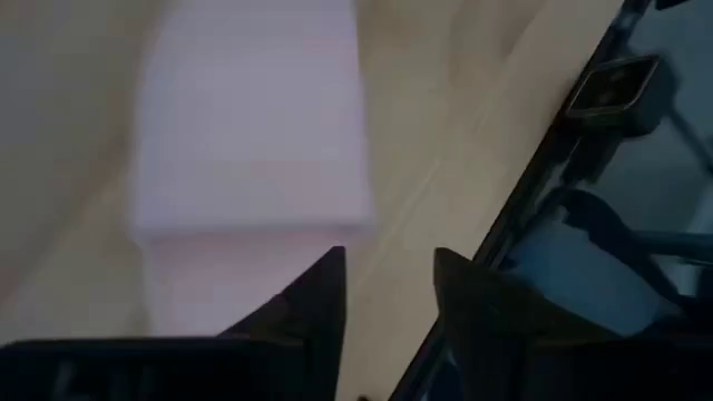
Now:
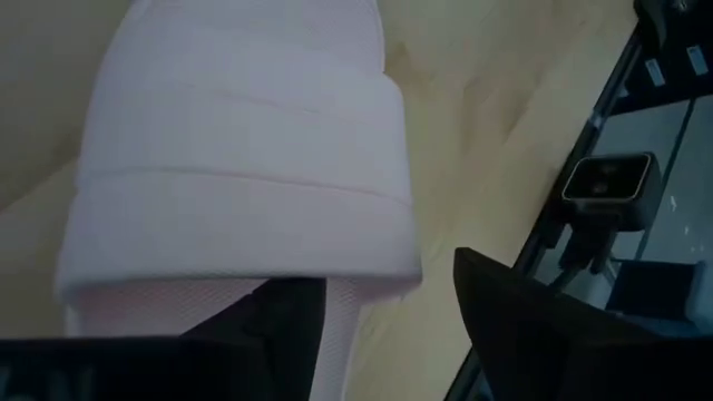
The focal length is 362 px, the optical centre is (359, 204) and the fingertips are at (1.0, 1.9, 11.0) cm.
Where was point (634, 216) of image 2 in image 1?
[635, 121]
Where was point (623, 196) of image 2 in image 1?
[623, 104]
